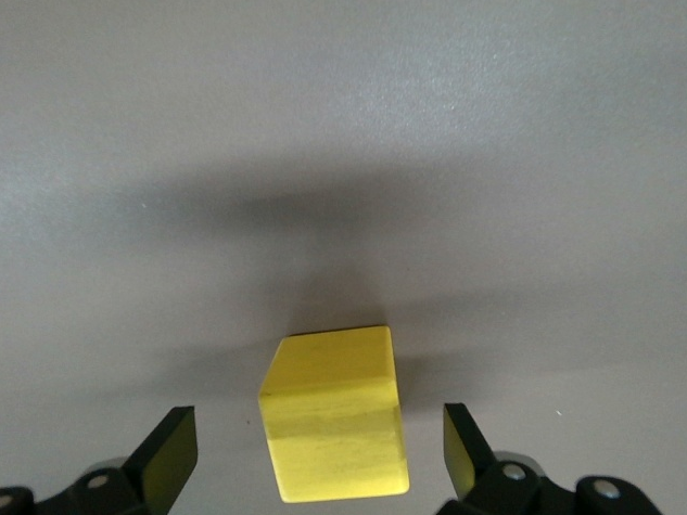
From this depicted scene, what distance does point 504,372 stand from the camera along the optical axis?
196mm

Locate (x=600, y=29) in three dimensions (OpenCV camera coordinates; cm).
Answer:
(9.9, -8.8, 15.9)

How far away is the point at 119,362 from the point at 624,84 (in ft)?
0.84

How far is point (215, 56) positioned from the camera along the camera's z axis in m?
0.17

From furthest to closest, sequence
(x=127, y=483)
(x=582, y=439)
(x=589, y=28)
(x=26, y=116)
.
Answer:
(x=582, y=439), (x=26, y=116), (x=589, y=28), (x=127, y=483)

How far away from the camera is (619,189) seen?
0.569 feet

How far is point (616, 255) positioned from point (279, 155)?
0.15m

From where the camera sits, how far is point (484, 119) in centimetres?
17.0

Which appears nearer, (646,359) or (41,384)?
(646,359)

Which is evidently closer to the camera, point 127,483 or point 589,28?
point 127,483

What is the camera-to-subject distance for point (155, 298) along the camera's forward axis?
0.648 ft

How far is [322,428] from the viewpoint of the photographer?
154mm

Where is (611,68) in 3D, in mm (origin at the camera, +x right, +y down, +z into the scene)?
(105, -74, 162)

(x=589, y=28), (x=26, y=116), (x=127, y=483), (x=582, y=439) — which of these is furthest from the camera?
(x=582, y=439)

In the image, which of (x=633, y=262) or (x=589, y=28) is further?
(x=633, y=262)

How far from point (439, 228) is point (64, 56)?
0.563 ft

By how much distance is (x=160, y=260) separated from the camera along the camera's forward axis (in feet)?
0.63

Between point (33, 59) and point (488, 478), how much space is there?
0.23m

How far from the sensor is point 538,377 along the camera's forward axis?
0.20 meters

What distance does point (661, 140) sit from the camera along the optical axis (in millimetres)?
168

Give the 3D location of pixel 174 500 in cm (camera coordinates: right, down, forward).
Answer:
(-5.3, 7.6, 13.1)

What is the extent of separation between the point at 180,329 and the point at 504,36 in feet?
0.62

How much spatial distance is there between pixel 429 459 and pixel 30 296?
0.691 ft
